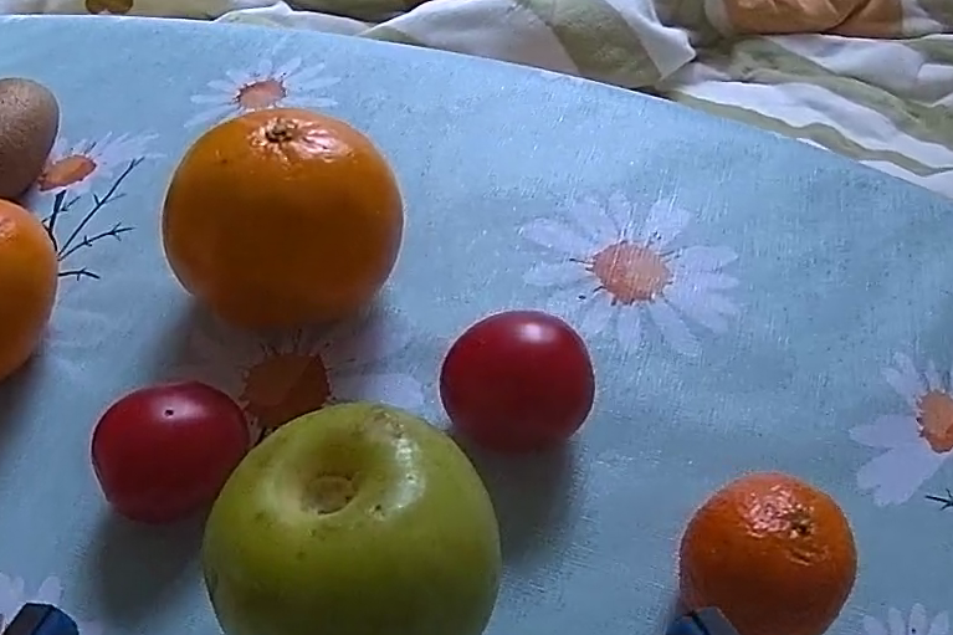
> how wide is the partly hidden orange fruit at (285, 213), more than 0.13 meters? Yes or no?
no
> The red cherry tomato at (519, 370) width? (Unit: metres)
roughly 0.033 meters
> So how far away from us is the red cherry tomato at (519, 370) in this picture? (Unit: metres)
roughly 0.154 meters
> Now find how far the partly hidden orange fruit at (285, 213) is from the red cherry tomato at (519, 370). (Unit: metres)
roughly 0.060 meters
